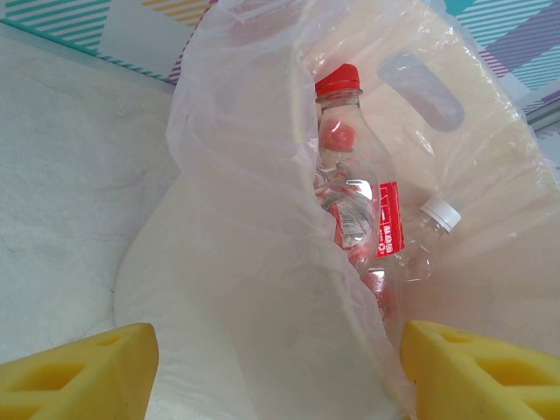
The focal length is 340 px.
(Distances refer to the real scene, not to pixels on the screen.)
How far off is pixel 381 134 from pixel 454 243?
109mm

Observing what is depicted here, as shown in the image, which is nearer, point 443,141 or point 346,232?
point 346,232

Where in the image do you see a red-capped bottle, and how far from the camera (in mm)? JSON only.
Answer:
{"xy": [350, 175], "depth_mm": 211}

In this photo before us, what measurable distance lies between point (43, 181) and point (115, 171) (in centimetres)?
6.7

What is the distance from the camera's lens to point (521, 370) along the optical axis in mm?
68

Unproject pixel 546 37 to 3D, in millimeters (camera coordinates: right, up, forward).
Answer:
(368, 236, 462)

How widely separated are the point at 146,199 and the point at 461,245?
310 millimetres

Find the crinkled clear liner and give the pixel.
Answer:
(255, 227)

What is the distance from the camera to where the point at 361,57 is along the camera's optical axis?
0.758 feet

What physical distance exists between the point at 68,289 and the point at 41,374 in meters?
0.272

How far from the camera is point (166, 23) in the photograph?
384 millimetres

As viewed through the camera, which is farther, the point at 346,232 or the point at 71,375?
the point at 346,232

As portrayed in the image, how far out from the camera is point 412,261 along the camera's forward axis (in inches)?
11.61

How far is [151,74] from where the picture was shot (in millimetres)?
447

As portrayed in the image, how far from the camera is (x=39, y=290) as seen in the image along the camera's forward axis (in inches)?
11.38

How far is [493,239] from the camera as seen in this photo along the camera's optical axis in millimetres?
265

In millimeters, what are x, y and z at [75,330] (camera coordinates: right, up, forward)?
(-173, -103, 295)

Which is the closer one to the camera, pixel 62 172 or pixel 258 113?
pixel 258 113

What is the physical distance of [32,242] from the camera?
0.298 meters
